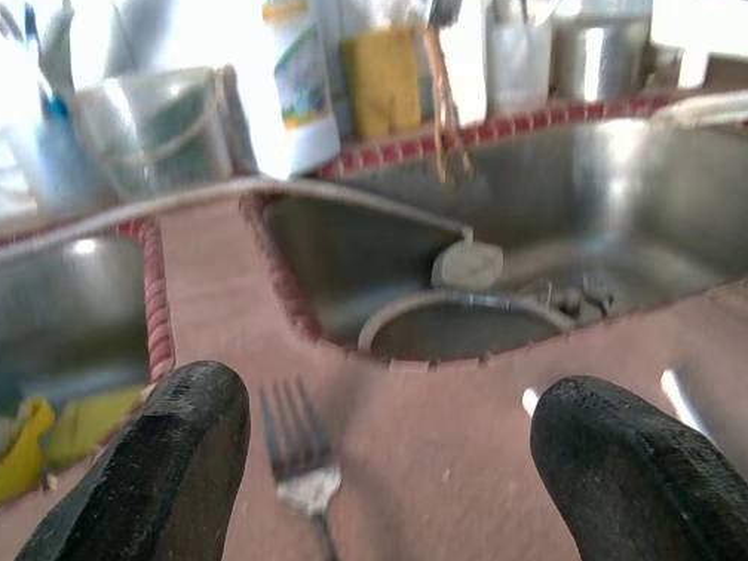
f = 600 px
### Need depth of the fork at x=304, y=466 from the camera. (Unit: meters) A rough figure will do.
0.22 m

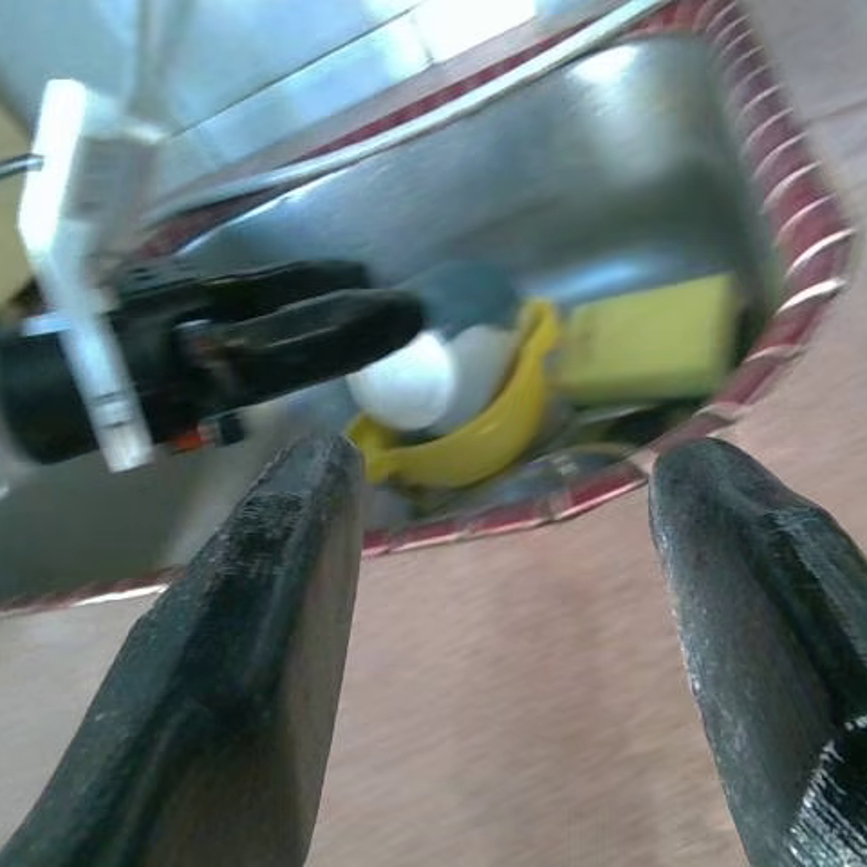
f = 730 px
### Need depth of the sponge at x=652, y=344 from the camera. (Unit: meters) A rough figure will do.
0.39 m

